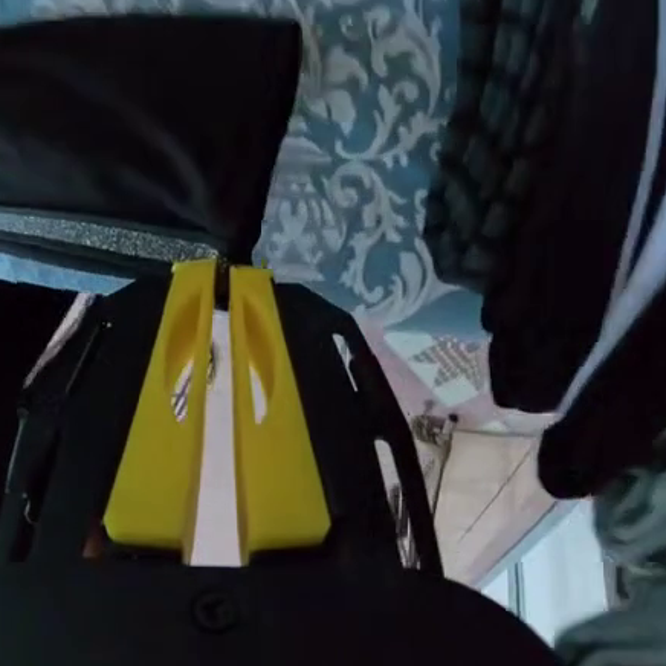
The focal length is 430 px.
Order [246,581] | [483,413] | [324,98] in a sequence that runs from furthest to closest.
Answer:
[483,413] → [324,98] → [246,581]

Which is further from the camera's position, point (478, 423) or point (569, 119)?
point (478, 423)

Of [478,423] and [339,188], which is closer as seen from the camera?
[339,188]

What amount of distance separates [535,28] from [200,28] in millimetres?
194

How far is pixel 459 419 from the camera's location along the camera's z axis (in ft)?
4.19

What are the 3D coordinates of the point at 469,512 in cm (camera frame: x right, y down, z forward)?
(56.8, 70.6, 164.8)

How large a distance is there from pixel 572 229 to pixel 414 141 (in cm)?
12.9

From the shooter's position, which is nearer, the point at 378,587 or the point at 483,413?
the point at 378,587

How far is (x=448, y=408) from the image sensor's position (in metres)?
1.26

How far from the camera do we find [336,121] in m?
0.26

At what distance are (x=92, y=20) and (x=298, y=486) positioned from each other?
32.1 cm

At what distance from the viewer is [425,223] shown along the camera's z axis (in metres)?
0.29

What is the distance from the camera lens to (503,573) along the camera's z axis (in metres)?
1.89

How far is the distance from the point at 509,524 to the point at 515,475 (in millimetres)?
386

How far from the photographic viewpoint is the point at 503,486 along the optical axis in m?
1.51

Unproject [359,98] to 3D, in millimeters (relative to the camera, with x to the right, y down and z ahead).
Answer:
(23, -147, 251)

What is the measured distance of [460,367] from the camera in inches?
44.66

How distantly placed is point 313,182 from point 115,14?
0.613ft

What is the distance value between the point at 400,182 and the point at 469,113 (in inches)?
2.95

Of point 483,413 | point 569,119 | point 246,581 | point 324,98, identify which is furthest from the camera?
point 483,413

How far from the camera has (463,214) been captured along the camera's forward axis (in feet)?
0.80

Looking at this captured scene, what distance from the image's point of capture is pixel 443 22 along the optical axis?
0.720 feet

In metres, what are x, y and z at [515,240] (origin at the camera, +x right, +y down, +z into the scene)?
(0.101, -0.047, 0.226)
